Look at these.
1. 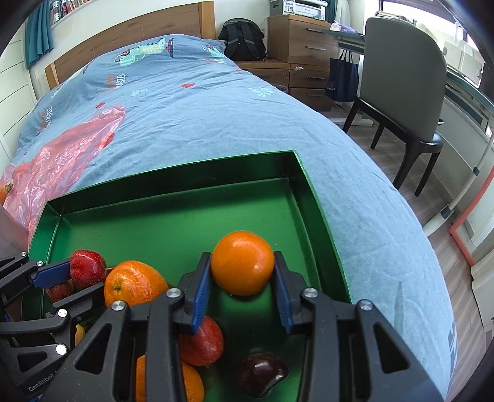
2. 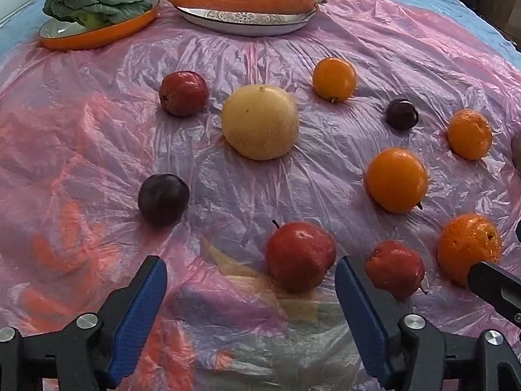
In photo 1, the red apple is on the left.
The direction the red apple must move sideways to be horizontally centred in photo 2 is right.
